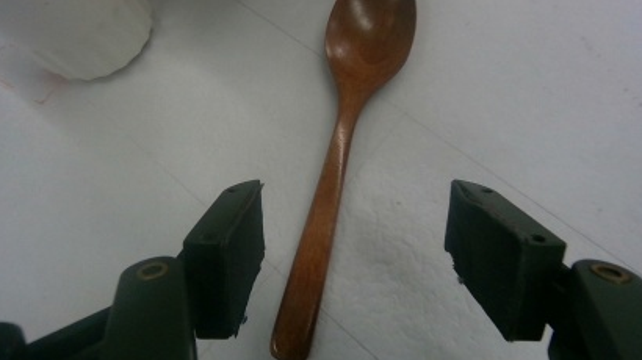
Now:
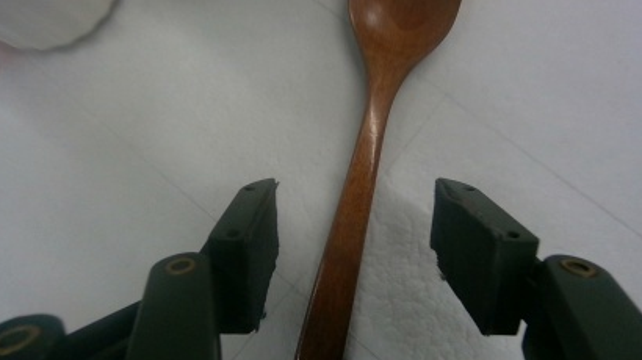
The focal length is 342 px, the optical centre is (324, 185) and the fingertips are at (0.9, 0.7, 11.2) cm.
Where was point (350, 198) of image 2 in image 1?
[322, 191]
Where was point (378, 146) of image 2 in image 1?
[345, 150]
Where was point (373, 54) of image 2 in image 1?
[343, 80]
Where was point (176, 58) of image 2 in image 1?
[189, 86]
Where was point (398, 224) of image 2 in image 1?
[367, 217]
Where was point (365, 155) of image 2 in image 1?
[335, 157]
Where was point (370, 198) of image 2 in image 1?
[339, 192]
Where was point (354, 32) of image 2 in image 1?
[330, 65]
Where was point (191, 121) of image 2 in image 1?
[199, 134]
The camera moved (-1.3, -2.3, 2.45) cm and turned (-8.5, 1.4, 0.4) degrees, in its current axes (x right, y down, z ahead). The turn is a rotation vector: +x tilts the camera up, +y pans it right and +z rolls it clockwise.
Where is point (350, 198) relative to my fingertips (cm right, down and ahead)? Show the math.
Same point in image 1: (322, 191)
Lens distortion: small
Without the rotation = (322, 191) rotated by (8.5, -1.4, -0.4) degrees = (313, 140)
Shift in y = 140 - 198 = -58 px
Pixels from centre = 140 - 185 = -45 px
Depth = (focal length * move down - pixels from centre * move ahead) / shift = (342 * (-2.3) - (-45) * 2.45) / (-58) = (-786.6 - (-110.25)) / (-58) = -676.35 / (-58) = 11.7 cm
Right of the camera = (x - centre x) * depth / focal length = (350 - 324) * 11.7 / 342 = 0.9 cm
Down from the camera = (y - centre y) * depth / focal length = (198 - 185) * 11.7 / 342 = 0.4 cm
Offset = (right, down, depth) - fingertips = (0.9, 0.4, 11.7) - (0.9, 0.7, 11.2) = (0.0, -0.3, 0.5) cm
Would closing now pinch that exact spot? maybe
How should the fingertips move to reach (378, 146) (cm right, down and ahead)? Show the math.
Same point in image 1: (345, 150)
Lens distortion: small
Without the rotation = (345, 150) rotated by (8.5, -1.4, -0.4) degrees = (337, 98)
Shift in y = 98 - 146 = -48 px
Pixels from centre = 98 - 185 = -87 px
Depth = (focal length * move down - pixels from centre * move ahead) / shift = (342 * (-2.3) - (-87) * 2.45) / (-48) = (-786.6 - (-213.15)) / (-48) = -573.45 / (-48) = 11.9 cm
Right of the camera = (x - centre x) * depth / focal length = (378 - 324) * 11.9 / 342 = 1.9 cm
Down from the camera = (y - centre y) * depth / focal length = (146 - 185) * 11.9 / 342 = -1.4 cm
Offset = (right, down, depth) - fingertips = (1.9, -1.4, 11.9) - (0.9, 0.7, 11.2) = (1.0, -2.1, 0.7) cm
Would closing now pinch that exact spot? maybe
